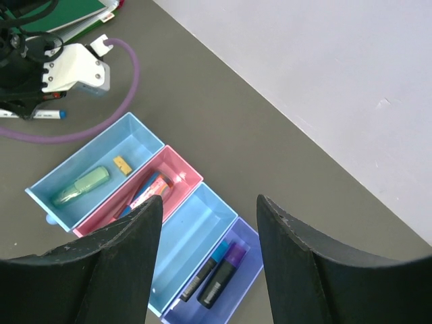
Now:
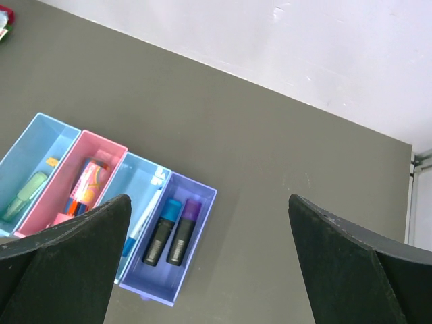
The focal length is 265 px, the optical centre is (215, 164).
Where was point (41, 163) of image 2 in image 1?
[105, 157]
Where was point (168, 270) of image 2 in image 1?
[195, 309]
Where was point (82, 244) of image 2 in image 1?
on the gripper
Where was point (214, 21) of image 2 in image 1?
[316, 85]
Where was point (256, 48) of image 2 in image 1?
[342, 121]
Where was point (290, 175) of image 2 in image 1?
hidden
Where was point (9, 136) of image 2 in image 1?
[81, 118]
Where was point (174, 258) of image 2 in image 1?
[206, 300]
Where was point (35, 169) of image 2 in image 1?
[98, 161]
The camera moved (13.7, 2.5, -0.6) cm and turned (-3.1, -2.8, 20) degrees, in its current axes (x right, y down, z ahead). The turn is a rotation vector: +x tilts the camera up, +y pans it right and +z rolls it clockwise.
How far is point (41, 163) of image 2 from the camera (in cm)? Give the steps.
In image 1: (105, 157)
Lens distortion: small
Without the rotation = (105, 157) rotated by (3.1, 2.8, -20) degrees = (121, 178)
Disparity in x = 121 - 41 = 80 px
Pixels from centre = 121 - 215 = -94 px
Depth = (focal length * move right - pixels from centre * move ahead) / disparity = (265 * 13.7 - (-94) * (-0.6)) / 80 = (3630.5 - 56.4) / 80 = 3574.1 / 80 = 44.7 cm
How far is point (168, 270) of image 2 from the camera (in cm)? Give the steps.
In image 1: (195, 309)
Lens distortion: small
Without the rotation = (195, 309) rotated by (3.1, 2.8, -20) degrees = (255, 287)
Disparity in x = 255 - 168 = 87 px
Pixels from centre = 255 - 215 = 40 px
Depth = (focal length * move right - pixels from centre * move ahead) / disparity = (265 * 13.7 - 40 * (-0.6)) / 87 = (3630.5 - (-24)) / 87 = 3654.5 / 87 = 42.0 cm
